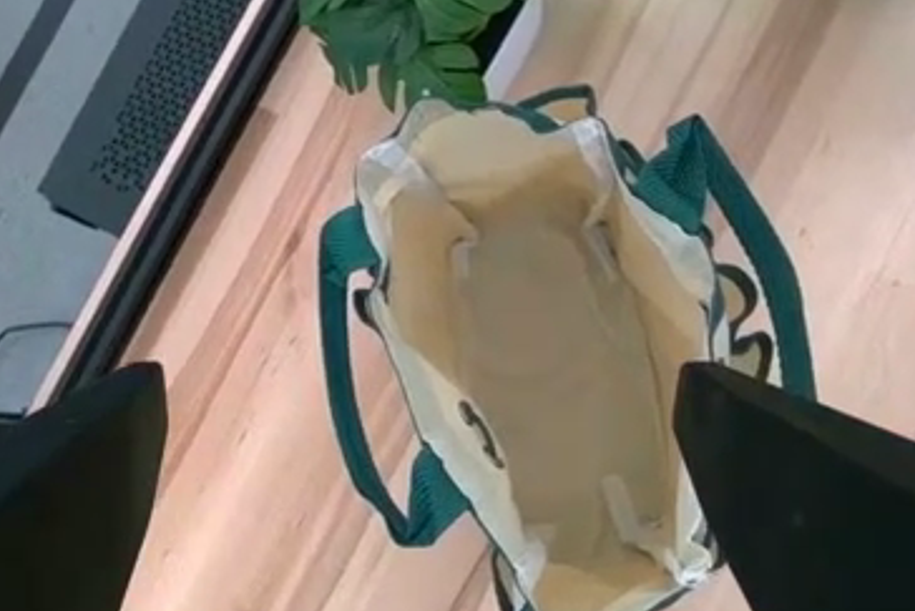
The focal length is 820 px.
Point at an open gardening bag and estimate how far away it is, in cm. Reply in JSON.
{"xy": [549, 358], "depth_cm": 42.2}
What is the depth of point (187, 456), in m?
0.47
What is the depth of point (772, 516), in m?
0.09
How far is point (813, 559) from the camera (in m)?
0.08
